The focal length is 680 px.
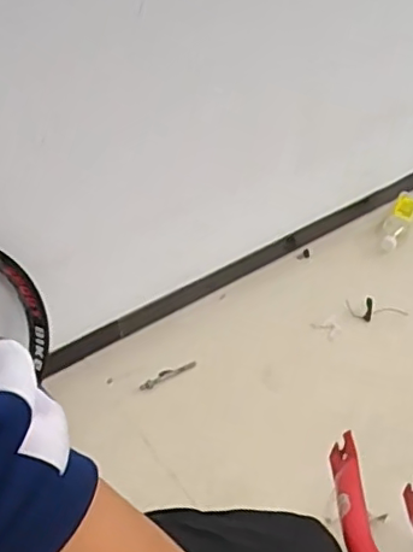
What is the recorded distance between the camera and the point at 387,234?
4.611ft

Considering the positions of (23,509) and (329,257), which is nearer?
(23,509)

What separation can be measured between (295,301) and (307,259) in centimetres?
15.5

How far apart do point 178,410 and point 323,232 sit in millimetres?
528

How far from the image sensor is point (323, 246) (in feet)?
4.830

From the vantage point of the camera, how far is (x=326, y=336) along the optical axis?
1276 mm

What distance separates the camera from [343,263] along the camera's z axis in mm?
1436

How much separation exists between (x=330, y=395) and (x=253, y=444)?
0.165 metres

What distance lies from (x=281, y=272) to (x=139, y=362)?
36.2 cm

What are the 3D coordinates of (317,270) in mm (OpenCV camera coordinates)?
(234, -11, 1428)

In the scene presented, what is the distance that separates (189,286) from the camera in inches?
51.67

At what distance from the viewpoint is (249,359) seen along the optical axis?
1254 millimetres

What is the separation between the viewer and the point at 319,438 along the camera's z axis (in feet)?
3.750

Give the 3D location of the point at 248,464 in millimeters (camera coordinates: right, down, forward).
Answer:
(71, 316, 1124)

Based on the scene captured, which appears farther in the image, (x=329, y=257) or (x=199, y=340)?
(x=329, y=257)

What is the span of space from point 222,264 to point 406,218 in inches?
16.61

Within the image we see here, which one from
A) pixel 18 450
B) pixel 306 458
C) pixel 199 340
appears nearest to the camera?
pixel 18 450

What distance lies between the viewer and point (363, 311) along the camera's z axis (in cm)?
130.4

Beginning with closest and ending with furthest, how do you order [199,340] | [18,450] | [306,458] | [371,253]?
[18,450]
[306,458]
[199,340]
[371,253]

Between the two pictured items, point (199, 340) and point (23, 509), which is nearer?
point (23, 509)

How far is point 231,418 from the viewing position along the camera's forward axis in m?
1.179

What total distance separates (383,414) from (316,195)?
51.8cm

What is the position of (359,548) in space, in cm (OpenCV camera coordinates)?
(12.7, 22.7, 54.9)
